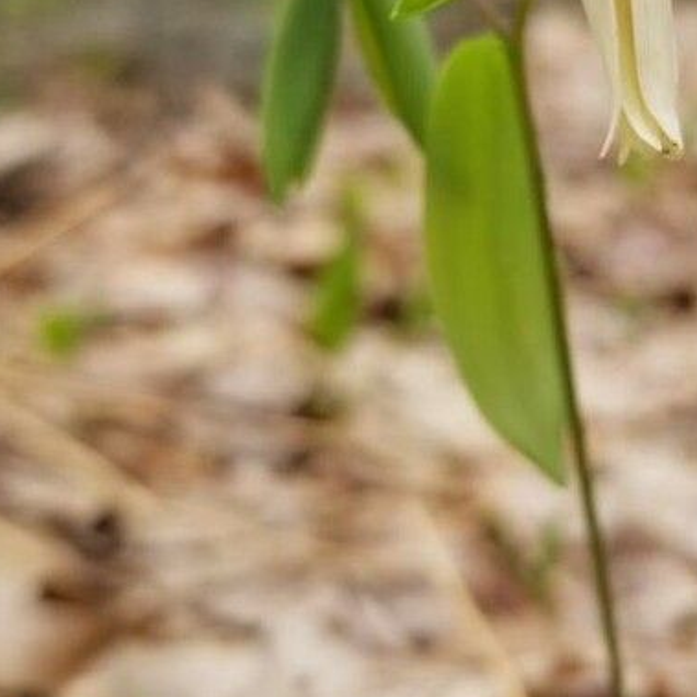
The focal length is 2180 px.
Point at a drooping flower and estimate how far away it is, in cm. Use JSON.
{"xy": [629, 8], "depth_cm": 18.0}
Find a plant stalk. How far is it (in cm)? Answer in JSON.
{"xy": [559, 328], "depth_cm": 19.8}
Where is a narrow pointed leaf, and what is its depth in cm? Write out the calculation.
Location: (495, 252)
Edge pixels: (462, 43), (550, 477)
Span in the image = √((550 - 462)² + (477 - 43)²) = 443 px
Actual span ≈ 4.2 cm
Depth = focal length × actual span / span in the image = 2180 × 4.2 / 443 = 20.7 cm
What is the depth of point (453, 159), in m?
0.204
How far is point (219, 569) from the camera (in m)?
0.279
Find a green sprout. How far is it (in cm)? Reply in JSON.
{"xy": [490, 70], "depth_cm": 20.2}
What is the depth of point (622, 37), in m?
0.181
